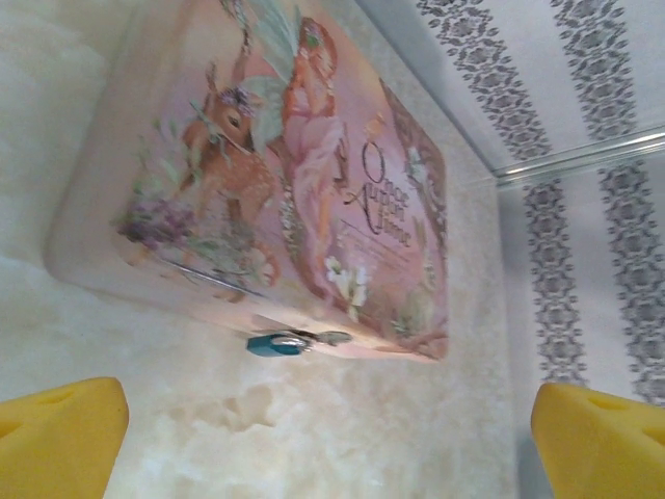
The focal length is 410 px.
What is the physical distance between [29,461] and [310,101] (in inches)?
7.42

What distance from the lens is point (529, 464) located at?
70.7cm

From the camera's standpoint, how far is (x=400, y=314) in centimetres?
25.4

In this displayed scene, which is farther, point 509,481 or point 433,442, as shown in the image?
point 509,481

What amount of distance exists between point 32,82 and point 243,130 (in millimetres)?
107

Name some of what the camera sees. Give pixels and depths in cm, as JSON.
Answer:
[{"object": "padlock", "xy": [275, 344], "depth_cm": 23.4}]

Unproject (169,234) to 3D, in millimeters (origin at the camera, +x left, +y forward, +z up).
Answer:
(52, 138, 6)

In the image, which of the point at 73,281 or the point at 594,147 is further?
the point at 594,147

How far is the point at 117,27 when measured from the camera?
22.5cm

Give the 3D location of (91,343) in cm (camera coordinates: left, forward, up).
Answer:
(11.0, 19.1, -4.3)

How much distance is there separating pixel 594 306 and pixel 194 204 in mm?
779

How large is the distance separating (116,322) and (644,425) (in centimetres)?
20.7

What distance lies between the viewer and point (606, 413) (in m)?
0.074

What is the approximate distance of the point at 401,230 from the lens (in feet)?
0.892

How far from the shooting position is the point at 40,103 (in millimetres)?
189

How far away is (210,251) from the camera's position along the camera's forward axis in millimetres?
149

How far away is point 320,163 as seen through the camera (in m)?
0.212

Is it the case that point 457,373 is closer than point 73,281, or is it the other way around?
point 73,281
